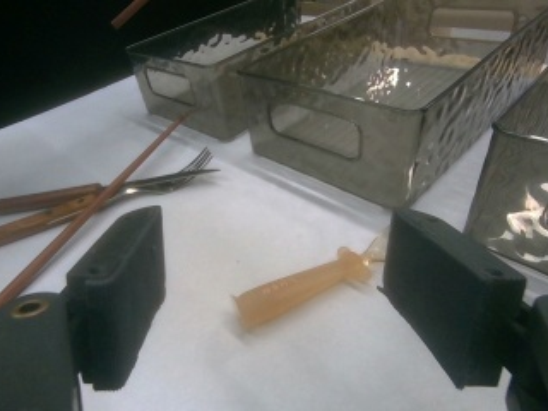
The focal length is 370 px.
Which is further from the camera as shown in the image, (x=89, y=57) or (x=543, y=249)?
(x=89, y=57)

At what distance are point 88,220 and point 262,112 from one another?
16.3cm

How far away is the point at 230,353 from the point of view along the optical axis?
0.193 metres

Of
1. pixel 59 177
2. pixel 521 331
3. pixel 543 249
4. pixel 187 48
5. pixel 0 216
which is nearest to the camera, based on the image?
pixel 521 331

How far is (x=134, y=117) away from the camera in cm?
43.6

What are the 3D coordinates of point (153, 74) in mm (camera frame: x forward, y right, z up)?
(383, -128, 139)

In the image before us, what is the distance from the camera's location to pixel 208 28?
46.8 centimetres

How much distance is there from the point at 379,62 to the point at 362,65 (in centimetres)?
3.6

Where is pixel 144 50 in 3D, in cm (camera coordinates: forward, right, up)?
(41.0, -14.7, 17.6)

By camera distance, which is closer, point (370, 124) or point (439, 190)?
point (370, 124)

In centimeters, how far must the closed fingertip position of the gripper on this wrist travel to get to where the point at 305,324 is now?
10.9

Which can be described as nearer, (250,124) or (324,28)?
(250,124)

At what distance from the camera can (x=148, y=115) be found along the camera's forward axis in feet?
1.426

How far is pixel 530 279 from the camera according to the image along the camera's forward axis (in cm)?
21.3

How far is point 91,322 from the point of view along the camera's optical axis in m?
0.064

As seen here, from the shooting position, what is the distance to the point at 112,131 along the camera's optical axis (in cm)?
41.3

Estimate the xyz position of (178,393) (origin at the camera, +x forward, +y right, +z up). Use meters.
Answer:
(0.179, -0.047, -0.092)

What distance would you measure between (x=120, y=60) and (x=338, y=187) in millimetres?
934

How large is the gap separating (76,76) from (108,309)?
3.587ft

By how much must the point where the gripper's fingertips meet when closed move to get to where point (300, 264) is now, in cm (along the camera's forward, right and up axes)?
(12.3, 1.7, -3.0)

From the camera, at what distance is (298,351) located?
0.191 m

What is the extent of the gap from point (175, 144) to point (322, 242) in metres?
0.200

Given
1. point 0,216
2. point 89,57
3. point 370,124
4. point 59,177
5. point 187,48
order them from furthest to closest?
point 89,57
point 187,48
point 59,177
point 0,216
point 370,124

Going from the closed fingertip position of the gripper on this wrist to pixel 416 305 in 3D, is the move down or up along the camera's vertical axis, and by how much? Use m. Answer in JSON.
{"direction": "down", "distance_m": 0.017}

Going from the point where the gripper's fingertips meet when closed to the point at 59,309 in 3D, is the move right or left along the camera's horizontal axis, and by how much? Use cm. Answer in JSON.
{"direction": "left", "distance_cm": 3.5}

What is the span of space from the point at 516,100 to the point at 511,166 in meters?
0.039

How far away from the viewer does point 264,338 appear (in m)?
0.199
